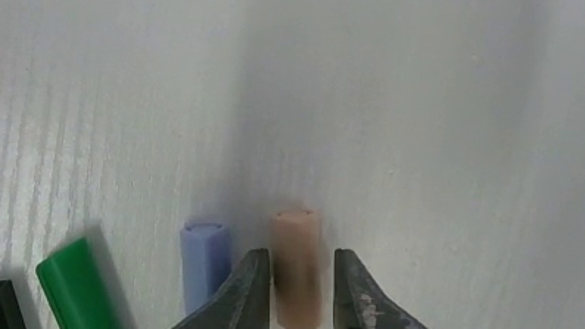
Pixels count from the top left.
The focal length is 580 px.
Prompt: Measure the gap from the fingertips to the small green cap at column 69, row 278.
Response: 5.6cm

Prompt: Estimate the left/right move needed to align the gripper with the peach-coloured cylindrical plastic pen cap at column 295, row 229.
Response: left: 0.1cm

